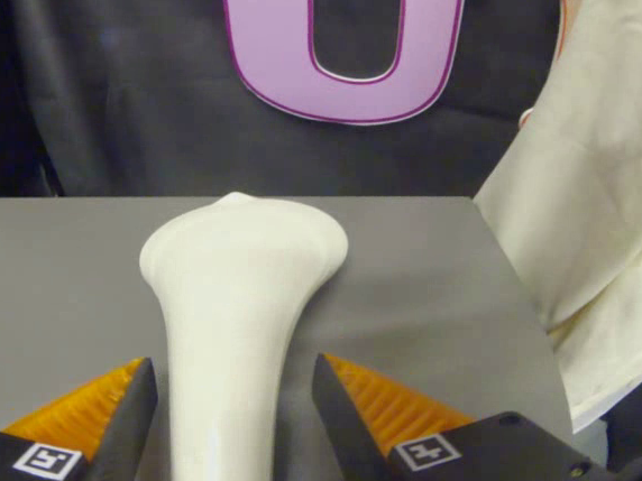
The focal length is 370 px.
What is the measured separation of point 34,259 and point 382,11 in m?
0.46

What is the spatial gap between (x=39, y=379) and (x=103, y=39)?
0.43m

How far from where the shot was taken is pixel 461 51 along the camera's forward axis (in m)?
0.39

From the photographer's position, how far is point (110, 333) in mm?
162

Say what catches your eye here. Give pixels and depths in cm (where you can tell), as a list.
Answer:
- garment steamer (230, 339)
- dark booth wall (118, 58): 35.5 cm
- cream-white garment (634, 170)

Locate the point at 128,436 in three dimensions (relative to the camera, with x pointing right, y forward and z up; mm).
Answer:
(-54, 87, -72)

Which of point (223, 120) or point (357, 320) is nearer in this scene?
point (357, 320)

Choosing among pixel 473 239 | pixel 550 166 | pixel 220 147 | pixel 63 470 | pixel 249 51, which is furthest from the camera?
pixel 220 147

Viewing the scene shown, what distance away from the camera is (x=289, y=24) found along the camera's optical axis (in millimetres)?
359

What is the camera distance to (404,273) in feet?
0.70

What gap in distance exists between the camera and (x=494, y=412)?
5.90 inches

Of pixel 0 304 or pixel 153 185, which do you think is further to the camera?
pixel 153 185

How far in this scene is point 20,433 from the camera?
6.2cm

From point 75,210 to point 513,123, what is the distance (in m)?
0.58

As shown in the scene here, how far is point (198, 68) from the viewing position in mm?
391

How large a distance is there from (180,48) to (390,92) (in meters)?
0.27

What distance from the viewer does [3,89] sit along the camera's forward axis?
29.5cm

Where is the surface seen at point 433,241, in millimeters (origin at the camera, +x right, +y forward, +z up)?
(76, 240, -2)
